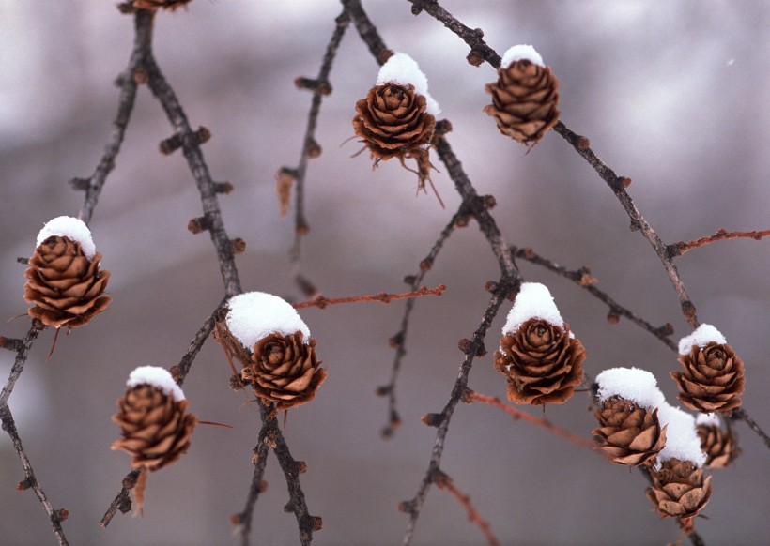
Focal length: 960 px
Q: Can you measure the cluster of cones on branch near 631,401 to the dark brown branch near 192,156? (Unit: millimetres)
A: They're about 140 millimetres apart.
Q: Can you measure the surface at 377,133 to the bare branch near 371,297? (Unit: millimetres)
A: They're about 43 millimetres apart.
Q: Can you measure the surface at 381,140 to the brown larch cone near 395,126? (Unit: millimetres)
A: They're about 5 millimetres apart.
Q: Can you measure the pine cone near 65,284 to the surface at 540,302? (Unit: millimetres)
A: They're about 119 millimetres apart.
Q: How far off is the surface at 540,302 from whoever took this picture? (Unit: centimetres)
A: Approximately 24.9 centimetres.
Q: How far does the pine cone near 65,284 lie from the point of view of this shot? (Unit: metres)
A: Looks like 0.233 metres.
